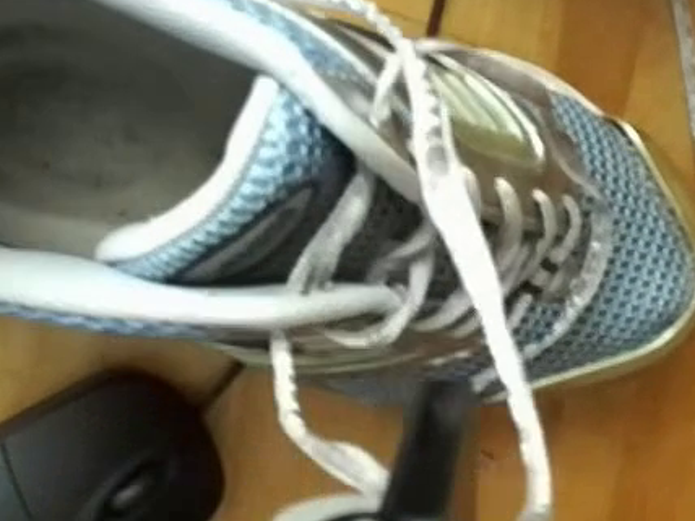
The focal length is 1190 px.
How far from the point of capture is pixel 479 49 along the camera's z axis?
34.7cm

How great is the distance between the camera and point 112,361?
340mm

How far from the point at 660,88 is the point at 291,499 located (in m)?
0.17

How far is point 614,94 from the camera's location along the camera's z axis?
37.0cm

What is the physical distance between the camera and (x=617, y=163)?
31.9cm

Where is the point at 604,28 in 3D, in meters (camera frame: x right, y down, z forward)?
(0.079, -0.072, 0.361)

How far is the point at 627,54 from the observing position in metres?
0.37

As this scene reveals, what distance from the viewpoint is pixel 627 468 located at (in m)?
0.43

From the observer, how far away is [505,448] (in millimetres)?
402

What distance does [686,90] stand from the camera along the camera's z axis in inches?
14.89

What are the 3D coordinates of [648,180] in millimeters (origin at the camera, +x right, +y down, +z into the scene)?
(85, -23, 330)

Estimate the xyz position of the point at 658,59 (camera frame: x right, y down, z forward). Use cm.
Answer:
(9.9, -6.5, 37.1)

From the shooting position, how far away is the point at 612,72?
0.37 meters
